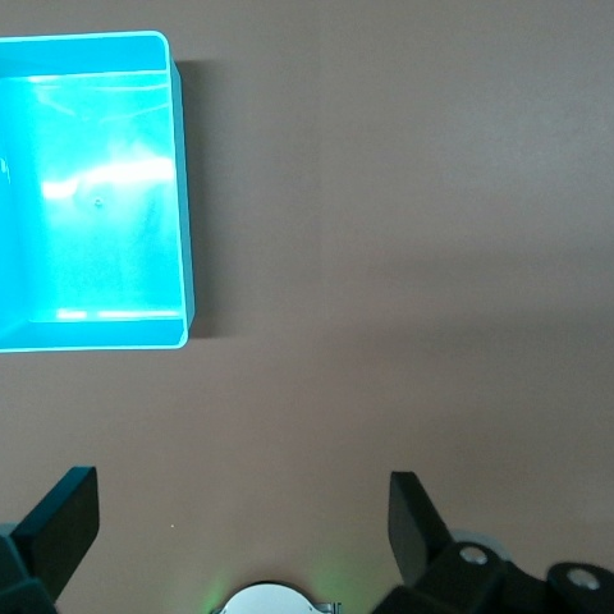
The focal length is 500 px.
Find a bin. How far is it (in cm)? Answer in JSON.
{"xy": [183, 193], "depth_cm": 57.6}
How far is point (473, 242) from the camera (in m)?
0.615
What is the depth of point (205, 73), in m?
0.580
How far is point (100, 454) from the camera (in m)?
0.684
